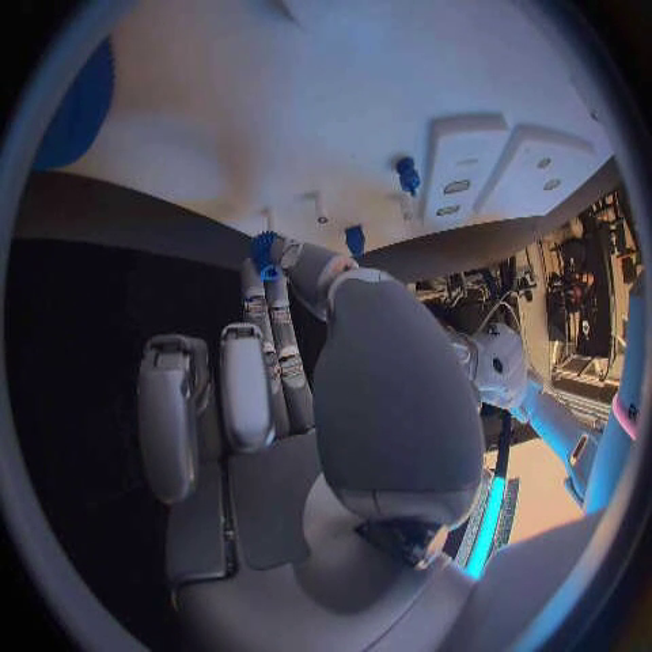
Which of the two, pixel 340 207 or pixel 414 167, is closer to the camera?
pixel 414 167

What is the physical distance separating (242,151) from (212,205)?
0.161 feet

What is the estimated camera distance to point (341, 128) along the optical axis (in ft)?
0.25

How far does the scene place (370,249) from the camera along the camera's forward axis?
24.8 cm

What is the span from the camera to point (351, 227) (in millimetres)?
184

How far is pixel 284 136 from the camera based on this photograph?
0.08 meters

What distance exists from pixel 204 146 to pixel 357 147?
87mm

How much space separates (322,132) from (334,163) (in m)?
0.02

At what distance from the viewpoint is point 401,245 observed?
0.25m

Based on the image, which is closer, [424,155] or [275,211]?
[424,155]

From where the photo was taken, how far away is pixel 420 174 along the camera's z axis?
0.11m

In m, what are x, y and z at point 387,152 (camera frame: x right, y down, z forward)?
(0.043, -0.089, 0.093)

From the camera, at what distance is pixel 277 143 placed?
8.0 cm

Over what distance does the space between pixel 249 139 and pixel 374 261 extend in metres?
0.27

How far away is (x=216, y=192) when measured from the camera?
101 mm

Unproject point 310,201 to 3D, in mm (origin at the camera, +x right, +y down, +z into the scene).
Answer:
(-9, -80, 135)

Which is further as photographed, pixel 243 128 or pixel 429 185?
pixel 429 185

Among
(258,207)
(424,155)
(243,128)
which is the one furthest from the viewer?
(258,207)

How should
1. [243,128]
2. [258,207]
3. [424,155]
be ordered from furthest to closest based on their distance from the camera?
1. [258,207]
2. [424,155]
3. [243,128]

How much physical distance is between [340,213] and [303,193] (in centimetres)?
4.6

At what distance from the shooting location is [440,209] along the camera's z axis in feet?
0.47

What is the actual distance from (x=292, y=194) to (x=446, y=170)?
0.12 metres

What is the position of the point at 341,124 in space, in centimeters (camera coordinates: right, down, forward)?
(1.1, -8.5, 7.4)
